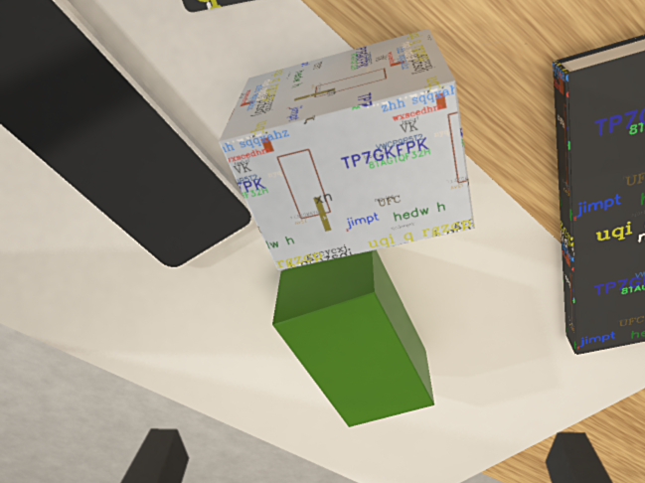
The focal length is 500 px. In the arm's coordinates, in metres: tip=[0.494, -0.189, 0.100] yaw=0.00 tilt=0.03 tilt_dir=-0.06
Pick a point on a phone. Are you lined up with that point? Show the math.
Phone: at (110, 133)
Spot straight below the gripper: (358, 199)
Gap right in the image ≈ -0.125 m
Gap up in the image ≈ 0.001 m
Image right, in the arm's axes = (cos(yaw), sin(yaw)) = (cos(0.00), sin(0.00)) = (1.000, 0.000)
Image up, in the arm's axes = (-sin(yaw), cos(yaw)) = (0.000, 1.000)
Move = gap right × image right + gap up × image up = -0.125 × (1.000, 0.000) + 0.001 × (0.000, 1.000) = (-0.125, 0.001) m
Target = tip + move = (0.494, -0.189) + (-0.125, 0.001) = (0.369, -0.188) m
Length of the move = √((-0.125)² + 0.001²) = 0.125 m
Lined up (within 0.02 m)? 0.125 ≥ 0.02, so no
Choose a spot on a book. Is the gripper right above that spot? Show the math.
Book: at (638, 187)
Spot straight below the gripper: (358, 199)
Gap right in the image ≈ 0.150 m
Gap up in the image ≈ -0.028 m (measured parallel to the ground, though from here the point appears above the landing spot)
Image right, in the arm's axes = (cos(yaw), sin(yaw)) = (cos(0.00), sin(0.00)) = (1.000, 0.000)
Image up, in the arm's axes = (-sin(yaw), cos(yaw)) = (0.000, 1.000)
Move = gap right × image right + gap up × image up = 0.150 × (1.000, 0.000) + (-0.028) × (0.000, 1.000) = (0.150, -0.028) m
Target = tip + move = (0.494, -0.189) + (0.150, -0.028) = (0.644, -0.217) m
Length of the move = √(0.150² + (-0.028)²) = 0.153 m
Lined up (within 0.02 m)? 0.153 ≥ 0.02, so no
